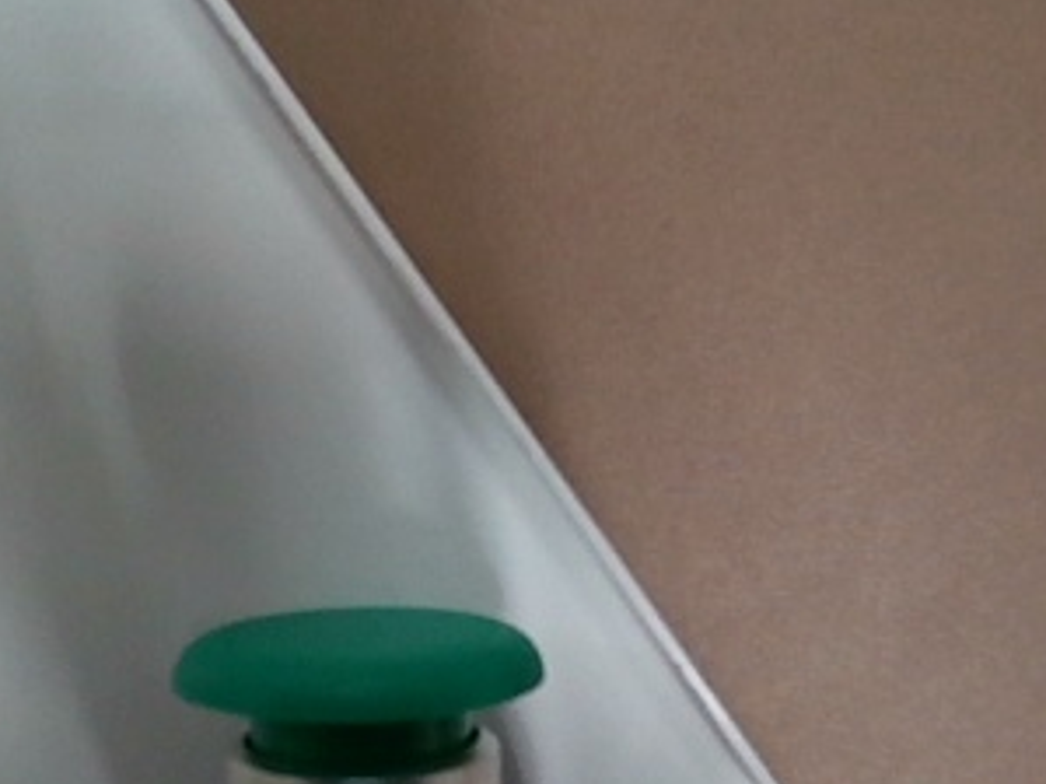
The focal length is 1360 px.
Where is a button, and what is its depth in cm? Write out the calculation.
Position in the image: (355, 673)
Opposite edges: (180, 691), (529, 691)
Size in the image = 529 - 180 = 349 px
Actual size ≈ 3.5 cm
Depth = focal length * actual size / size in the image = 1360 * 3.5 / 349 = 13.6 cm
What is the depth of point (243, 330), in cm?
16.2
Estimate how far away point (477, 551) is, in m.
0.17
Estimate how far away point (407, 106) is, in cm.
23.4
